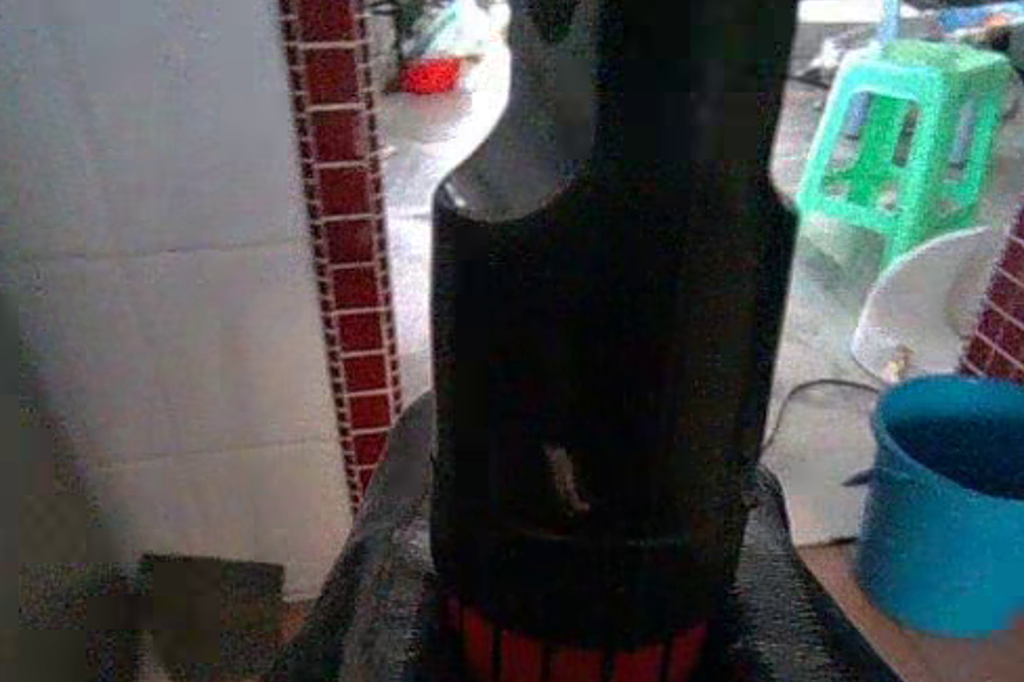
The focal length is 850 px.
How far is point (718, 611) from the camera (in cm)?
6.5
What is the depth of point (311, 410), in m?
0.854
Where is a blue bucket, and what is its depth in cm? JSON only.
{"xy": [939, 519], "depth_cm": 86.4}
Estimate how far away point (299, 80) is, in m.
0.671
